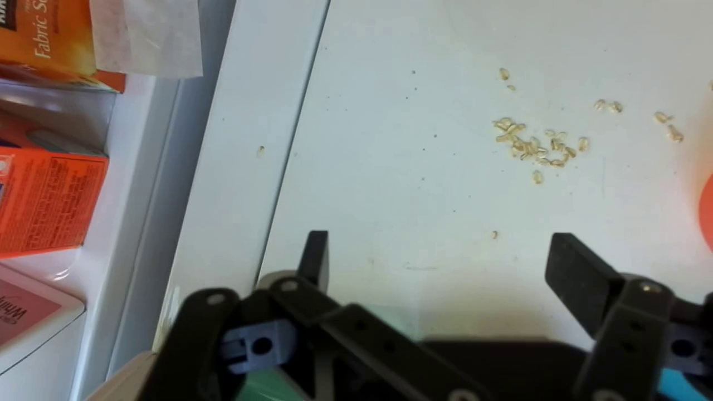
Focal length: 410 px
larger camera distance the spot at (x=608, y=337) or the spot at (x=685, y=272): the spot at (x=685, y=272)
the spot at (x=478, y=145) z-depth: 13 in
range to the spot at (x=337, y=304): 4 in
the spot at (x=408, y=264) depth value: 14 in
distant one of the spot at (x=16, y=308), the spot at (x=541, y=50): the spot at (x=16, y=308)
